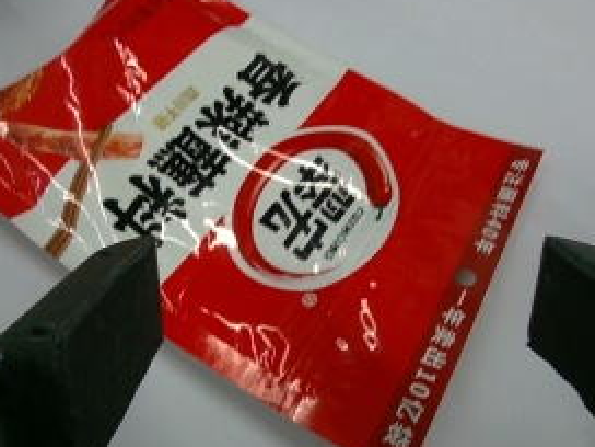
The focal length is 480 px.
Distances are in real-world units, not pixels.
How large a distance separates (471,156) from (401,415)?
0.404 feet

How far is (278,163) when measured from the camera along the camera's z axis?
0.668 ft

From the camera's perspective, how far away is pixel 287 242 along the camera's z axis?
18.5cm

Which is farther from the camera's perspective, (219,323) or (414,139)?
(414,139)

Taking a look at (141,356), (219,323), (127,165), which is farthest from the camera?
(127,165)

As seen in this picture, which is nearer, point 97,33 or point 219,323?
point 219,323

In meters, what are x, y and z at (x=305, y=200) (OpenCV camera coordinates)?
(0.003, -0.009, 0.196)

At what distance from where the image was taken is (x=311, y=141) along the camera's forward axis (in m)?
0.211

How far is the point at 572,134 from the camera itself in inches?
9.22

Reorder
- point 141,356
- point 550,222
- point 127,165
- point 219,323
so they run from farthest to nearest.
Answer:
point 550,222, point 127,165, point 219,323, point 141,356

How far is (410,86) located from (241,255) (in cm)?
12.6

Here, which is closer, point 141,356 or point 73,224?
point 141,356

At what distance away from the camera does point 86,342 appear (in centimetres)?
6.7

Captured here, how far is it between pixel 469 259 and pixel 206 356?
10.4 cm

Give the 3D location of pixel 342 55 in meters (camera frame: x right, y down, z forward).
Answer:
(0.023, -0.086, 0.244)

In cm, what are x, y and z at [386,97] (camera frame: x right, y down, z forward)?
(4.3, -6.1, 23.1)

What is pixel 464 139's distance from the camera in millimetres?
222

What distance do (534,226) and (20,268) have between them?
8.35 inches

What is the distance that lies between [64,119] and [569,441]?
226 millimetres

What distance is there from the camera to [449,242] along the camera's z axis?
0.615ft

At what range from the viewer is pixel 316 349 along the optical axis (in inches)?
6.34

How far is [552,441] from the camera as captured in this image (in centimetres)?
16.8

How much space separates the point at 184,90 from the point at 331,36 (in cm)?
8.8
